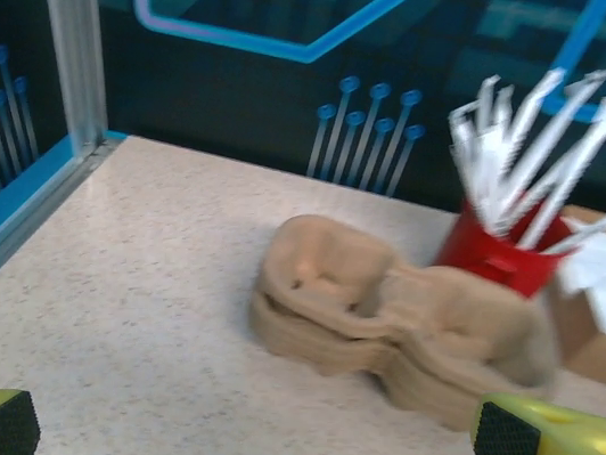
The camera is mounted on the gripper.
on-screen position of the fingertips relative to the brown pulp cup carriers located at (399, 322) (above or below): Below.
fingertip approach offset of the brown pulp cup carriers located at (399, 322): 18.5 centimeters.
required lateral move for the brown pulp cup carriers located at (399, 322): Right.
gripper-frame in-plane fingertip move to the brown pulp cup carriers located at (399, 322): Right by 10.2 centimeters, then down by 10.9 centimeters.
